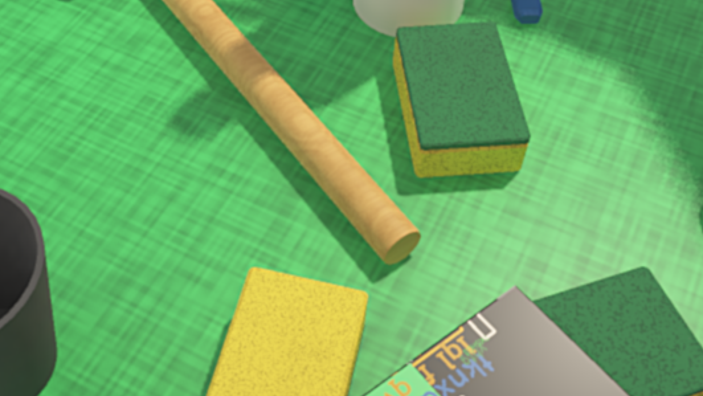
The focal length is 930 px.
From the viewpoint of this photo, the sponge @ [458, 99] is 54.6 cm away.
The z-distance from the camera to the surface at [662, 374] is 45.2 cm.
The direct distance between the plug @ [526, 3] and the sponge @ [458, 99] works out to 12.3 cm.
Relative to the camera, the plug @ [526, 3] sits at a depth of 62.8 cm.
